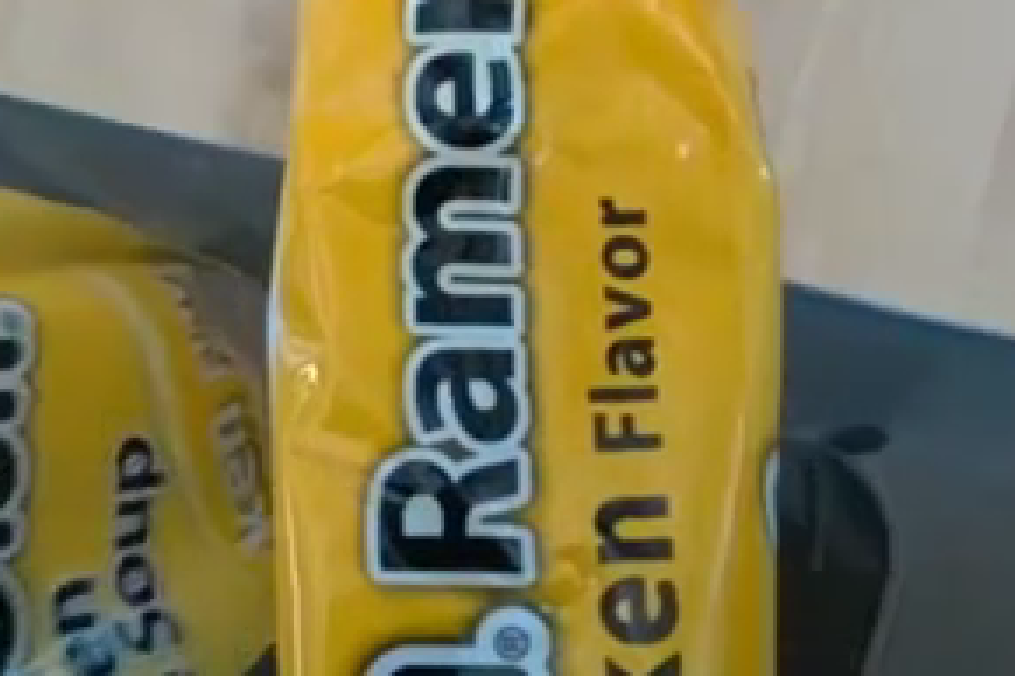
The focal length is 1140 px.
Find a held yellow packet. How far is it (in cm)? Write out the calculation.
Location: (526, 474)
Edge pixels: (278, 472), (768, 472)
Apparent span = 768 - 278 = 490 px
Real span ~ 2.9 cm
Depth = focal length * real span / apparent span = 1140 * 2.9 / 490 = 6.7 cm
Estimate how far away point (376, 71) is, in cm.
7.0
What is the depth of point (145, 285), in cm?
13.9
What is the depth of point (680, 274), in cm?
6.7
